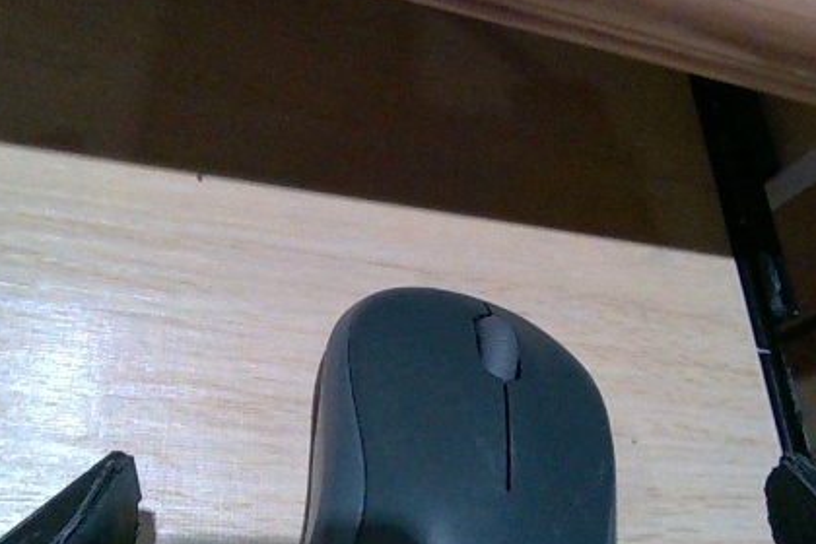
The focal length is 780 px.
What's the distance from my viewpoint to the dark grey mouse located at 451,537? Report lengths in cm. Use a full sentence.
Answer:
The range from the camera to the dark grey mouse located at 451,537 is 11.1 cm.
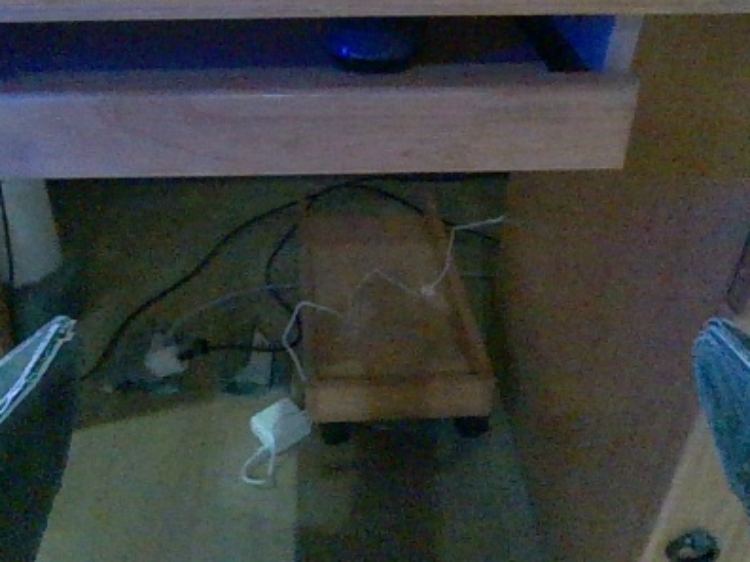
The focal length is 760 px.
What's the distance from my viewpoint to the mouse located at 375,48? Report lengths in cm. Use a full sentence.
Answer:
The range from the camera to the mouse located at 375,48 is 36.0 cm.
